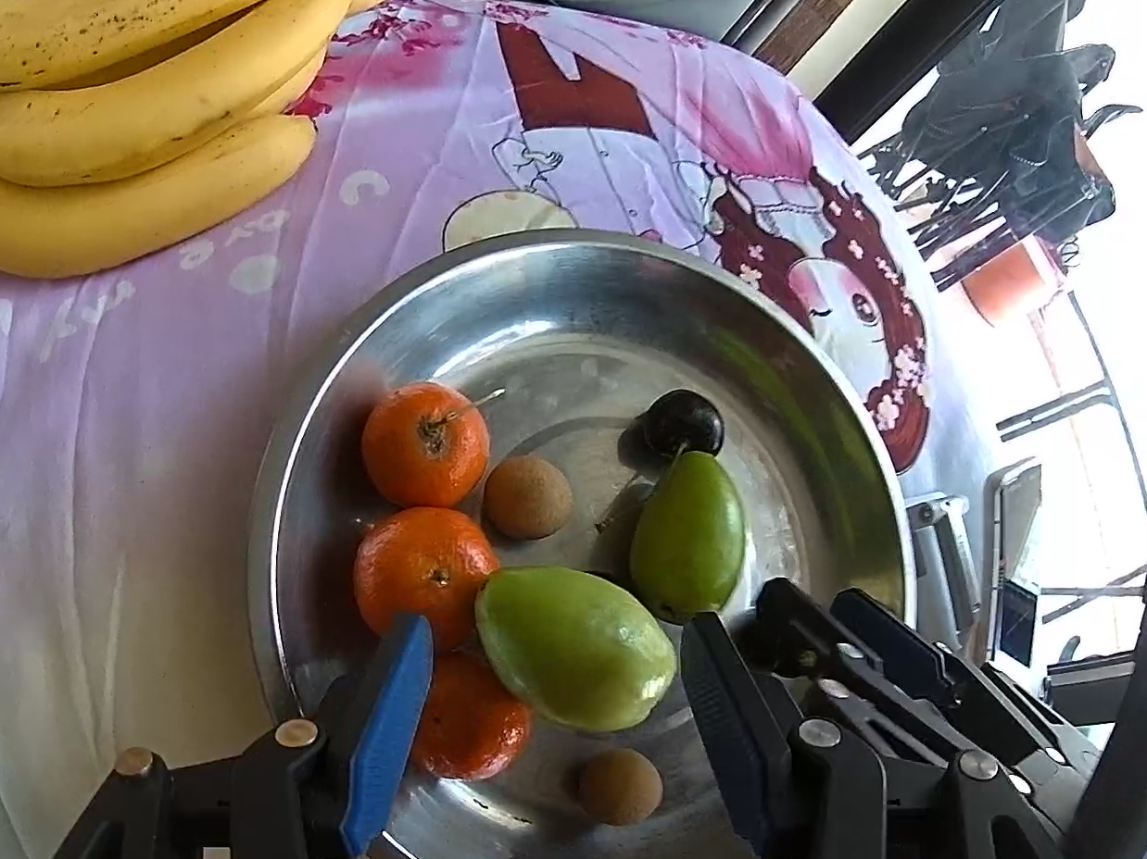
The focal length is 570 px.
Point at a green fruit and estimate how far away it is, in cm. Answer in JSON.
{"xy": [567, 639], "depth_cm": 12.6}
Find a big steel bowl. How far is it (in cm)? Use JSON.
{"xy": [583, 326], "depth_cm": 20.6}
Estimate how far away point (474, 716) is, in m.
0.136
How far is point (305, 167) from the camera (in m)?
0.194
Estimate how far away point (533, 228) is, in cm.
21.4
